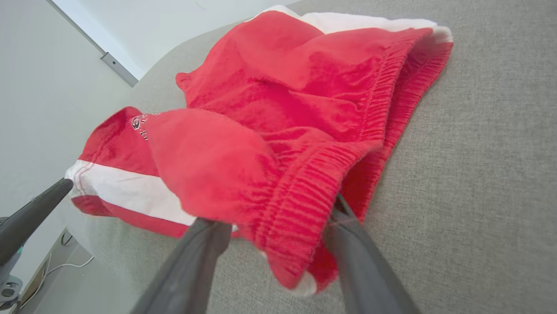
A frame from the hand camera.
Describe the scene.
A crumpled red garment with white trim and a gathered, elastic-looking band lies on a grey surface. Dark gripper fingers reach in from the bottom of the photo, close to the gathered band. At the left there is a pale area, another dark object at the edge and a thin white cable in the lower corner.
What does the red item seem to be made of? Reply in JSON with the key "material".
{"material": "fabric"}
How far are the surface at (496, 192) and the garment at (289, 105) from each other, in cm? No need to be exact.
~14 cm
